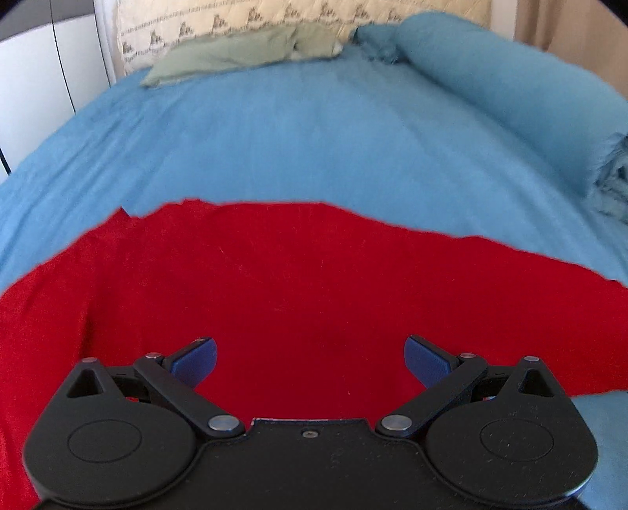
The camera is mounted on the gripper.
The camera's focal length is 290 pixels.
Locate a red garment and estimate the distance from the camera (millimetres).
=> (294, 283), 193 mm
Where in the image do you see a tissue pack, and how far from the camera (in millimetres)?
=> no tissue pack in this image
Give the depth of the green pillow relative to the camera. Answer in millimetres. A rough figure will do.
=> 706 mm
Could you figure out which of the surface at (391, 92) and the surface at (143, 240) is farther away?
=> the surface at (391, 92)
